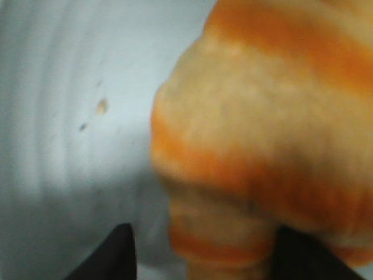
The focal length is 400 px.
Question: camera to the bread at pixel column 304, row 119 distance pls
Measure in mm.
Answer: Around 97 mm.

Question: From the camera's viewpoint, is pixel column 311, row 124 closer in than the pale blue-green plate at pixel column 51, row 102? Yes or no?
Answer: Yes.

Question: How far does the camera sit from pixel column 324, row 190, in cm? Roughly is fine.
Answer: Around 10 cm.

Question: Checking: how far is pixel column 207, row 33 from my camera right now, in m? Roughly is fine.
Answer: Around 0.11 m.

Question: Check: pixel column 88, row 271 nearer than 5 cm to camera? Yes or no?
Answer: No.

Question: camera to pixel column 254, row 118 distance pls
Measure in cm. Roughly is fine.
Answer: Around 10 cm.

